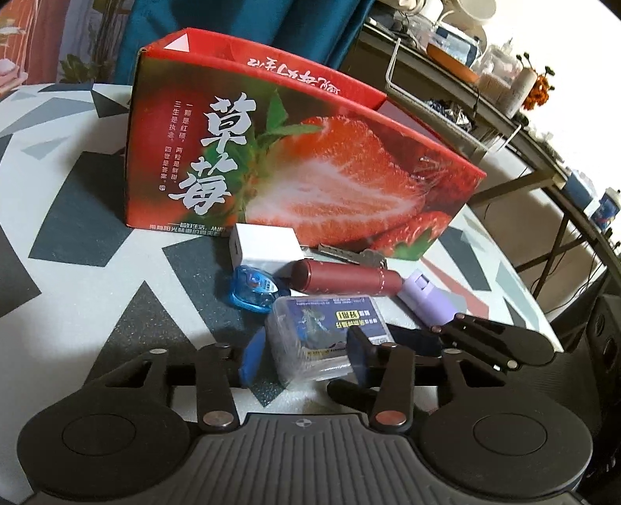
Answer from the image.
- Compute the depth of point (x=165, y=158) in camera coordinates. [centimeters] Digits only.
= 16.0
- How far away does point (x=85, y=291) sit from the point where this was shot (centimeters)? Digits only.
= 13.9
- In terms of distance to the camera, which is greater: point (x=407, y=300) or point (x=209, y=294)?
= point (x=407, y=300)
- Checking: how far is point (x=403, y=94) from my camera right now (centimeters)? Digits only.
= 58.2
